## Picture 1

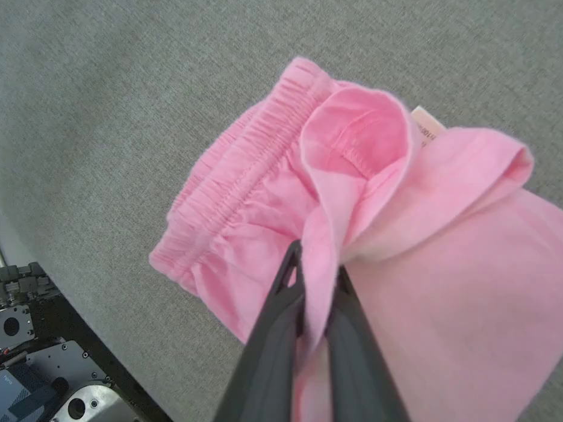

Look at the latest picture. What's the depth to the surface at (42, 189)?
Maybe 20.8cm.
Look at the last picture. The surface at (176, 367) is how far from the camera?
Maybe 18.1cm.
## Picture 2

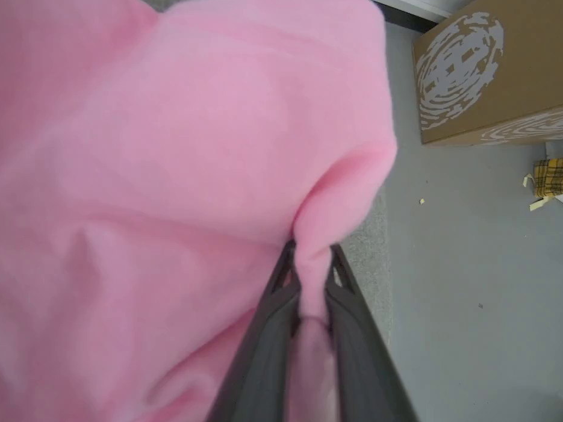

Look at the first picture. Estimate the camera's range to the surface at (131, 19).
Looks like 19.0cm.
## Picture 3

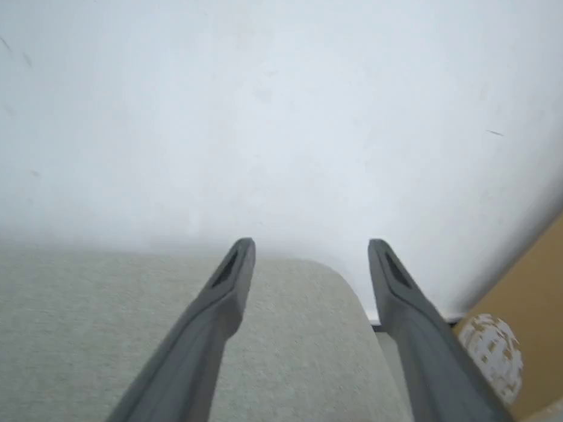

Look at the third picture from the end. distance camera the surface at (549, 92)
I'd say 15.0cm.
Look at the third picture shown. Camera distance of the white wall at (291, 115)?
Roughly 40.7cm.
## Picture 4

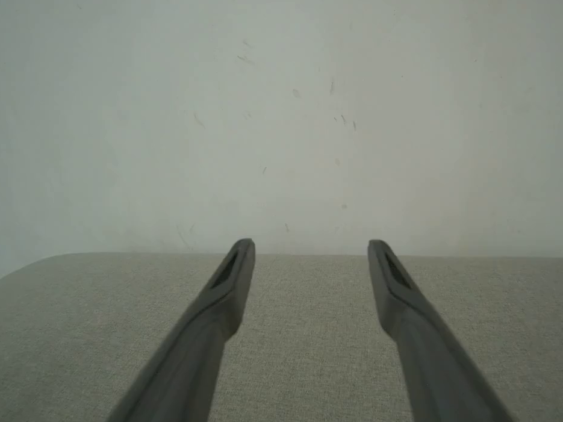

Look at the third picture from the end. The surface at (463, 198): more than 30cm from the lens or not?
yes
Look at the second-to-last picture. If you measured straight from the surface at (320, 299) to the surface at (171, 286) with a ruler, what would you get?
Around 18.9cm, point to point.
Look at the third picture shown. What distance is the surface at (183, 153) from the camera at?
Roughly 42.7cm.
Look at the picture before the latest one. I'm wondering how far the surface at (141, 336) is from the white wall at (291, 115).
Roughly 31.4cm in a straight line.
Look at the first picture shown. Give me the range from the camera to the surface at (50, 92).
About 20.4cm.
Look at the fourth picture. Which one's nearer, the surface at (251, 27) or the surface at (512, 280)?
the surface at (512, 280)
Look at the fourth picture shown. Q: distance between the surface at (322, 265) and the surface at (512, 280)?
Just about 25.2cm.
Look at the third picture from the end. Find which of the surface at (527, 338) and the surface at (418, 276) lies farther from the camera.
The surface at (527, 338), I'd say.
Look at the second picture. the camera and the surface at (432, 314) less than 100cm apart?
yes
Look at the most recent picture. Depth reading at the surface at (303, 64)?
It's roughly 48.8cm from the lens.
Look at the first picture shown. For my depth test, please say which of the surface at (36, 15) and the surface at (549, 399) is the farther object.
The surface at (36, 15) sits farther back.
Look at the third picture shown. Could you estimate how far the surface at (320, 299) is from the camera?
40.3cm, roughly.
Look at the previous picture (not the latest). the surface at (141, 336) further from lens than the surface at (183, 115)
no
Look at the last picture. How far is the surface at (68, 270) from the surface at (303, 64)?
roughly 54.3cm
